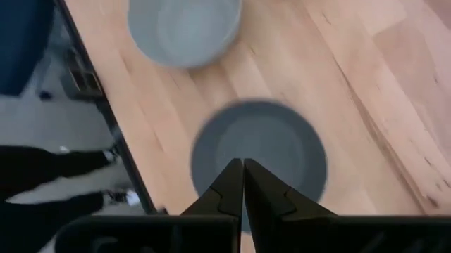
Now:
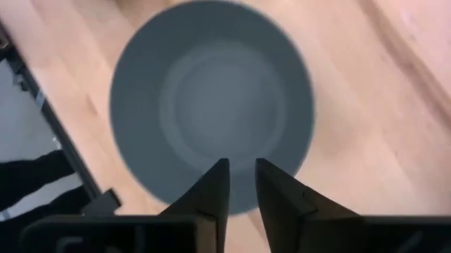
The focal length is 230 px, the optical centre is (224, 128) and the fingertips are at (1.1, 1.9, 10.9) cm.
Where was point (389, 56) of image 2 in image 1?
[372, 140]
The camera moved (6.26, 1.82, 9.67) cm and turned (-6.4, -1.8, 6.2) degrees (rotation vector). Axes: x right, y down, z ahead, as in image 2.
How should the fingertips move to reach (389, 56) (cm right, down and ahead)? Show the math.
Same point in image 1: (372, 140)
Lens distortion: small
Without the rotation = (372, 140) rotated by (6.4, 1.8, -6.2) degrees = (382, 97)
Shift in y = 97 - 56 = 41 px
Pixels from centre = 97 - 128 = -31 px
Depth = (focal length * move down - pixels from centre * move ahead) / shift = (230 * 1.82 - (-31) * 9.67) / 41 = (418.6 - (-299.77)) / 41 = 718.37 / 41 = 17.5 cm
Right of the camera = (x - centre x) * depth / focal length = (389 - 224) * 17.5 / 230 = 12.6 cm
Down from the camera = (y - centre y) * depth / focal length = (56 - 128) * 17.5 / 230 = -5.5 cm
Offset = (right, down, depth) - fingertips = (12.6, -5.5, 17.5) - (1.1, 1.9, 10.9) = (11.5, -7.4, 6.6) cm
Between the fingers? no
